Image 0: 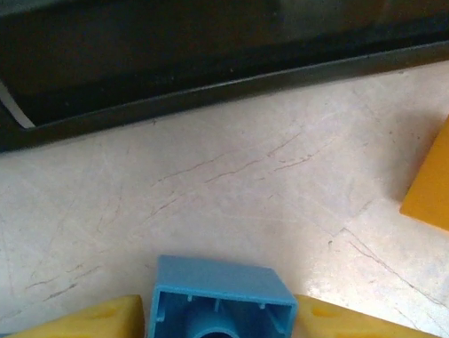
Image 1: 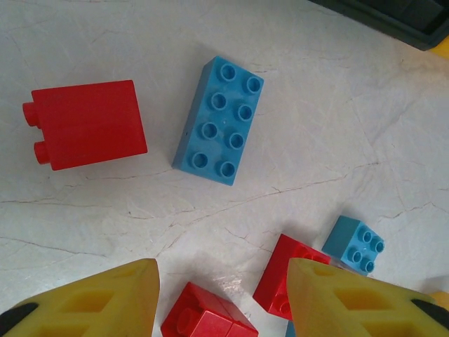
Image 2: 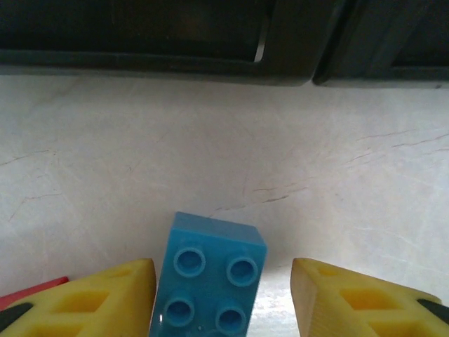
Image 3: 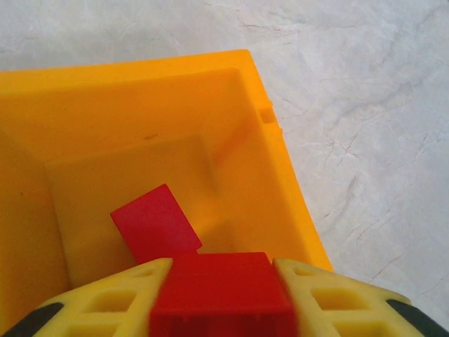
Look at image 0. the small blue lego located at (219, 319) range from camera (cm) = 8.0
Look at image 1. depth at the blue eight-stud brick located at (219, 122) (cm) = 14.7
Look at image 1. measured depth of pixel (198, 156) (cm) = 14.3
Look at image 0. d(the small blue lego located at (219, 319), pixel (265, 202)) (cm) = 3.3
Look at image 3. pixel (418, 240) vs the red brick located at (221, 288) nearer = red brick located at (221, 288)
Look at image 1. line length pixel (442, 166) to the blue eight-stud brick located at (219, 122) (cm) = 23.9
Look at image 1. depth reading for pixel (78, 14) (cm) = 13.5
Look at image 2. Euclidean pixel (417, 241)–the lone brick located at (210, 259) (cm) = 8.7
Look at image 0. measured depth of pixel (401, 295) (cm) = 10.6
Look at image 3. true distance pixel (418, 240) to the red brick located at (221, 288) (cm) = 22.6
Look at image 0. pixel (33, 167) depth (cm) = 8.7
